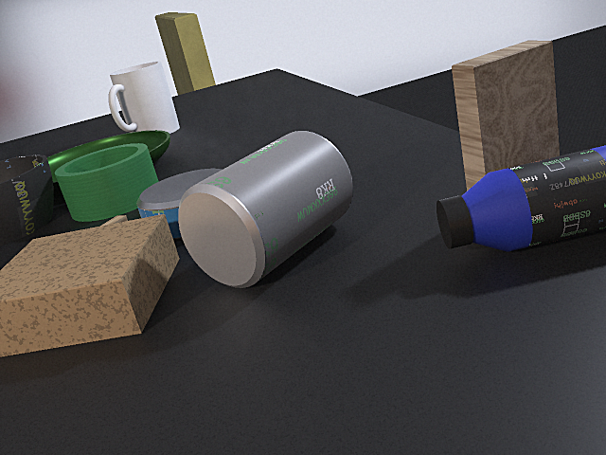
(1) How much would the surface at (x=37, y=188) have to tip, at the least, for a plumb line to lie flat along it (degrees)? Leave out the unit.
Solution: 10
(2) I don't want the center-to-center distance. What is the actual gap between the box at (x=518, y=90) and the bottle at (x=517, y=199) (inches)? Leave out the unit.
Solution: 0.5
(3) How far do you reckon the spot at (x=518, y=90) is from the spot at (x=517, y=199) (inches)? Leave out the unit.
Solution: 3.5
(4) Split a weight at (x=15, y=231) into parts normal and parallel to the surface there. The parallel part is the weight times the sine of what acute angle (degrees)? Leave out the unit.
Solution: 66
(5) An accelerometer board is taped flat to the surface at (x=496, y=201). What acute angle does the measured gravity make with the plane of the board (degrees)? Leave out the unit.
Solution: 36
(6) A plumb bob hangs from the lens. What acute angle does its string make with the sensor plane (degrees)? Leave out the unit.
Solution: 22
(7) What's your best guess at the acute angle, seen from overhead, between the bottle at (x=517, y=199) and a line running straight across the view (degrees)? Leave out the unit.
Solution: 4
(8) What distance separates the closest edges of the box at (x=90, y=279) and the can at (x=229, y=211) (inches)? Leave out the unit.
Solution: 0.9
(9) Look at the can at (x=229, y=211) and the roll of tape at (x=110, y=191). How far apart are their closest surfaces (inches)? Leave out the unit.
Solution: 7.4
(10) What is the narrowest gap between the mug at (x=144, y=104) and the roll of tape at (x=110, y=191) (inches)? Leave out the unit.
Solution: 8.1
